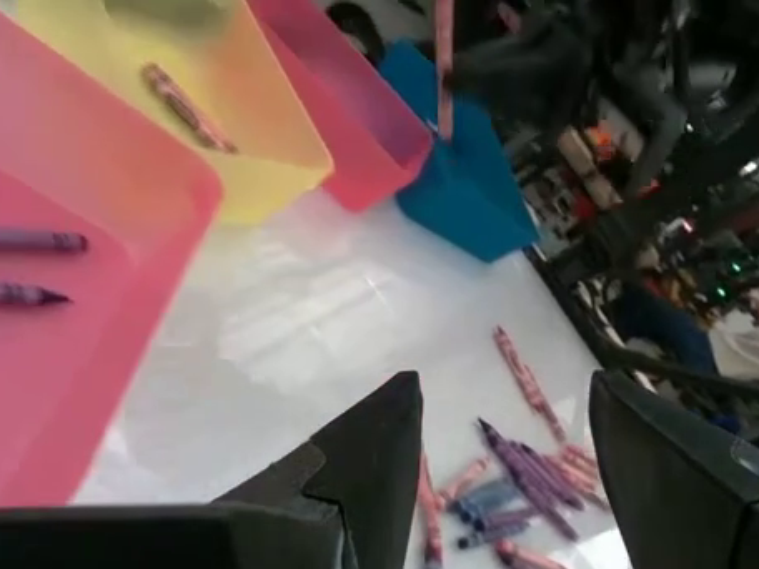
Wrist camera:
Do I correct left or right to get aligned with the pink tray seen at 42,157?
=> Left!
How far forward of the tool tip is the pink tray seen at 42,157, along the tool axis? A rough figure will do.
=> About 0.17 m along the axis.
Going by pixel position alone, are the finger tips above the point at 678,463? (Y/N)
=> Y.
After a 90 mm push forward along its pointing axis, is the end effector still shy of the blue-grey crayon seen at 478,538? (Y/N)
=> Y
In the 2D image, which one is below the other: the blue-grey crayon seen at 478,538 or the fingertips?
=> In the 2D image, the blue-grey crayon seen at 478,538 is below the fingertips.
